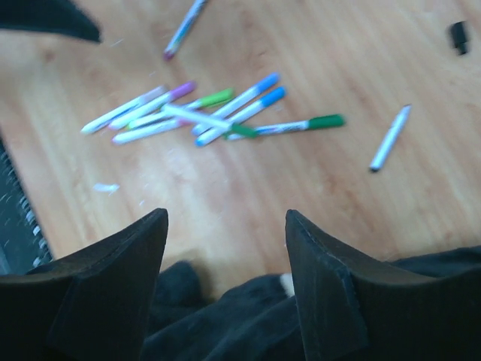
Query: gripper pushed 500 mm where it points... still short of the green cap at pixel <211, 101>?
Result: No.
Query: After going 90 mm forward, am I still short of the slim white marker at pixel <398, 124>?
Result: Yes.
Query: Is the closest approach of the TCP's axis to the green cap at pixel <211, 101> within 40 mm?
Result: No.
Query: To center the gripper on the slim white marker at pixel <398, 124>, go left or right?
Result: Right.
